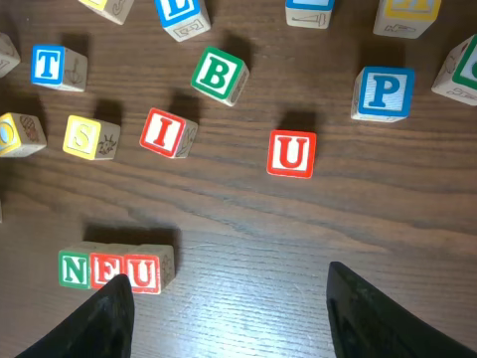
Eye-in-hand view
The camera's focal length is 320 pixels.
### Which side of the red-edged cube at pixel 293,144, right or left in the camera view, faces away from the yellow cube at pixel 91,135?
Right

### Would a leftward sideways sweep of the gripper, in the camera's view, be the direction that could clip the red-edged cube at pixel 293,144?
No

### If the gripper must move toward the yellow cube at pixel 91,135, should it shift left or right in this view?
Left

